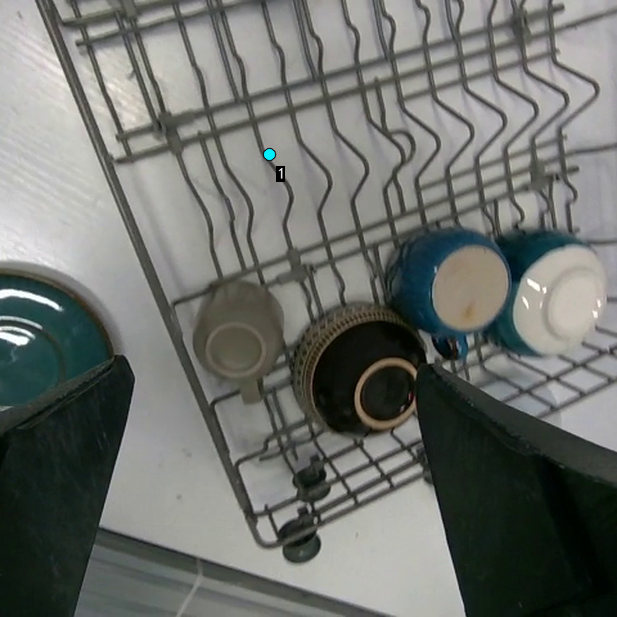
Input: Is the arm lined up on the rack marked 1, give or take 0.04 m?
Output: no
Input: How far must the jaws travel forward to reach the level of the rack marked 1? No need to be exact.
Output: 0.24 m
